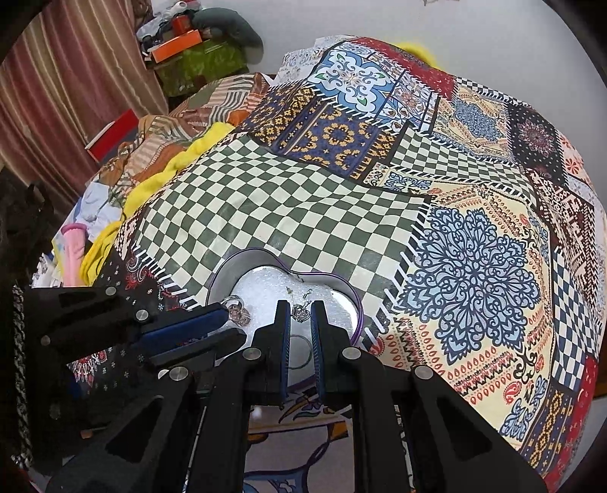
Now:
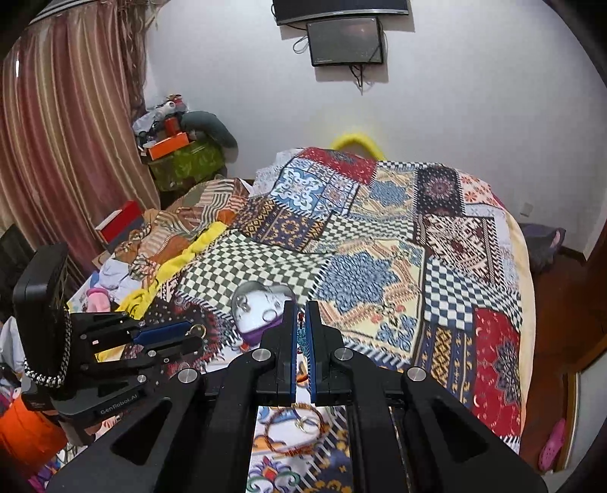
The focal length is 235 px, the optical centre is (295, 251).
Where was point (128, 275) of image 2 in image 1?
[107, 201]
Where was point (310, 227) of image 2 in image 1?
[373, 140]
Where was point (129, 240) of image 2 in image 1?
[117, 155]
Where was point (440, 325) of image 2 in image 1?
[559, 383]
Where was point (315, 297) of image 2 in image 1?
[398, 306]
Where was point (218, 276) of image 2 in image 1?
[195, 221]
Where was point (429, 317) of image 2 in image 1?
[555, 372]
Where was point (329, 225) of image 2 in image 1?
[404, 142]
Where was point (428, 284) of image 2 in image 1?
[557, 304]
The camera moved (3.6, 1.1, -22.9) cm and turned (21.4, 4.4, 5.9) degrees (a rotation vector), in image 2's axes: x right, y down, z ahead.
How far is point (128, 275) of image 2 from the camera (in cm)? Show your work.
Match in image 1: (107, 201)
Lens distortion: too large to triangulate
Depth ≈ 69.3 cm
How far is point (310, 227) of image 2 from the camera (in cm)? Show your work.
Match in image 1: (373, 140)
Lens distortion: too large to triangulate
Depth ≈ 54.7 cm
